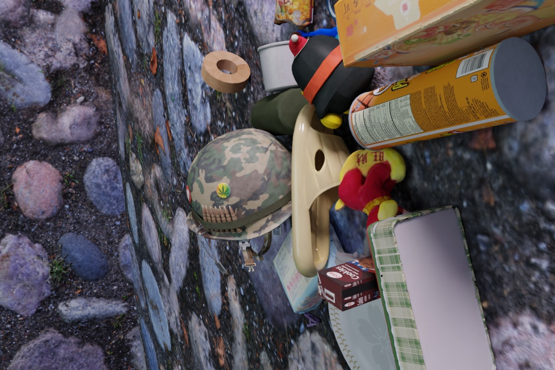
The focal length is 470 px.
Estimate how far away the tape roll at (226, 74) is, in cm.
94.8
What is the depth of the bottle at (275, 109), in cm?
81.4
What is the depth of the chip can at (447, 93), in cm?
50.7
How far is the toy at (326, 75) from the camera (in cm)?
63.0
